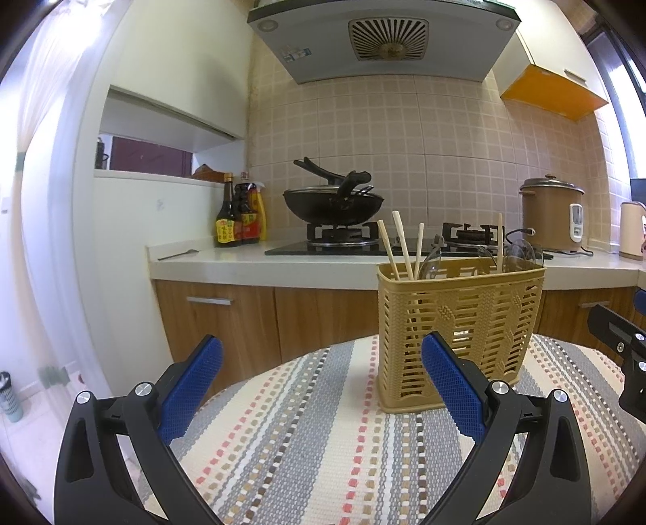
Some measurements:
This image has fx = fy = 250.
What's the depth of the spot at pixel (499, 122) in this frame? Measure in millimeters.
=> 760 millimeters
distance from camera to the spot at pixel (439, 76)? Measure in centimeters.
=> 78.2 centimeters
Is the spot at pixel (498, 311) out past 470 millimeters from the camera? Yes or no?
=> No
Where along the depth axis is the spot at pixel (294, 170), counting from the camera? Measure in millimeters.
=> 1037 millimeters
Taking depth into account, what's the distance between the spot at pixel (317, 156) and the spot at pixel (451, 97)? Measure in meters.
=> 0.686 meters
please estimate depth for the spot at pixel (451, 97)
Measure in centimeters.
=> 79.7 centimeters
